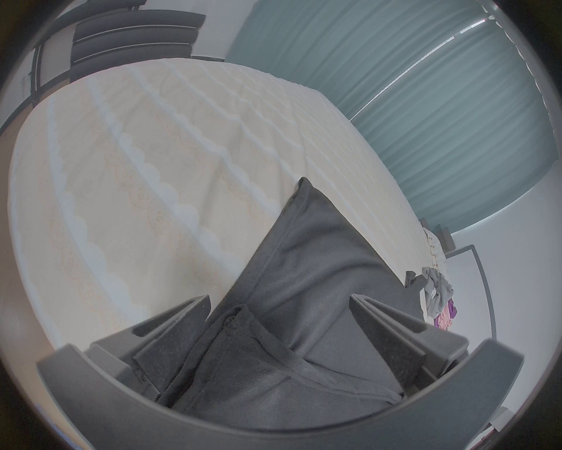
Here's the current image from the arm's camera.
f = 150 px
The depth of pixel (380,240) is 32.0cm.
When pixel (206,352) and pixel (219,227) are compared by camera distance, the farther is pixel (219,227).
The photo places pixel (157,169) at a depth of 11.2cm.
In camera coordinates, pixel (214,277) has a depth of 11.0cm.
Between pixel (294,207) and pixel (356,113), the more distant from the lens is pixel (356,113).
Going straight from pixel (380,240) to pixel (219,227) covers 35.0cm.
